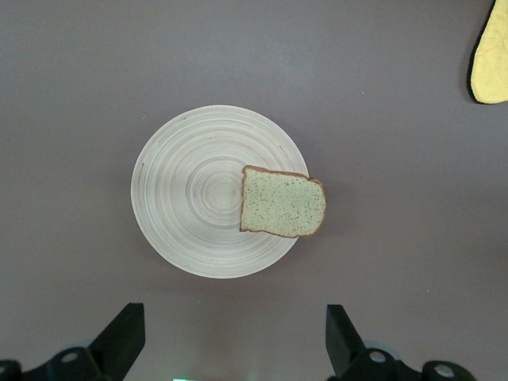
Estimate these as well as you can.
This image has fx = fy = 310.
Query: Grasp planning: width of the bread at 282,202?
1) 23.0cm
2) 61.7cm
3) 14.0cm
4) 37.7cm
Result: 3
Query: Need depth of the bread at 282,202 from the camera.
1) 51.1cm
2) 33.7cm
Result: 1
Query: How far is the plate from where the picture was taken?
1) 9.5cm
2) 53.2cm
3) 30.0cm
4) 16.9cm
Result: 2
